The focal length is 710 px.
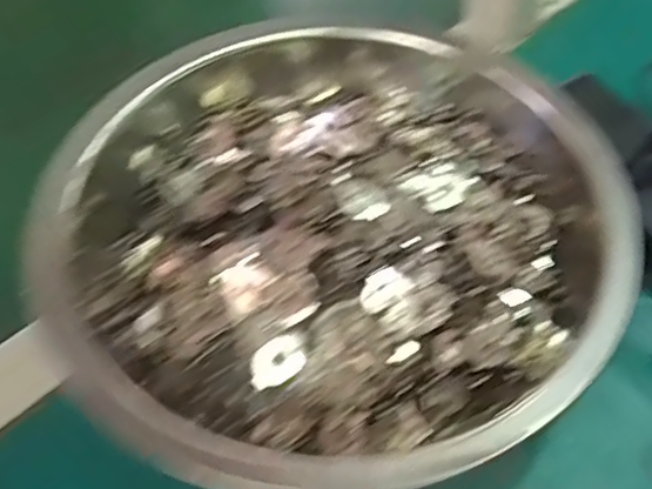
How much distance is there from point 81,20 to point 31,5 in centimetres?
4.3

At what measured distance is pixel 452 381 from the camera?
11.92 inches

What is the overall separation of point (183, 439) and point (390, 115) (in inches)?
8.08

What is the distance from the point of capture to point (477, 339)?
0.31 m

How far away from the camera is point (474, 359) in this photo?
1.011 ft

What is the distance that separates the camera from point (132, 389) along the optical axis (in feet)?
0.93

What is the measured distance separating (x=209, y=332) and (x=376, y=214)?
8.4 centimetres

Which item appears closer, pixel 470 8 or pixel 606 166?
pixel 606 166

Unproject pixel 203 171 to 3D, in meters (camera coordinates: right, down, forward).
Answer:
(-0.059, -0.036, 0.367)

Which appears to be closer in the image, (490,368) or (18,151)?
(490,368)

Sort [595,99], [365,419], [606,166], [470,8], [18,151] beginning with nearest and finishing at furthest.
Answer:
[365,419] < [606,166] < [595,99] < [470,8] < [18,151]

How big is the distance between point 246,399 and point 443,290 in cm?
9.1

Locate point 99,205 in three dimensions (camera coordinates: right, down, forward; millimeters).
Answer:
(-117, -20, 400)

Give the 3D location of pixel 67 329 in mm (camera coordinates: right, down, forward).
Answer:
(-98, 33, 294)

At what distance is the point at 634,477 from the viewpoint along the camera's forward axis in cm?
31.8

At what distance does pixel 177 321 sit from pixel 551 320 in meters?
0.17

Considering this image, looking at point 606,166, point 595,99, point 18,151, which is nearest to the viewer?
point 606,166

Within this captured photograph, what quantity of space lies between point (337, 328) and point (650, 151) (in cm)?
22.4

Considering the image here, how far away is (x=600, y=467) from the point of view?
12.72 inches

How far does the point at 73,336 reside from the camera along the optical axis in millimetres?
294

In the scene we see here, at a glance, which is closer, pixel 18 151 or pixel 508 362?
pixel 508 362

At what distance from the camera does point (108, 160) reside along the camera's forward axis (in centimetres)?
42.6

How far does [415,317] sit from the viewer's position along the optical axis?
295mm
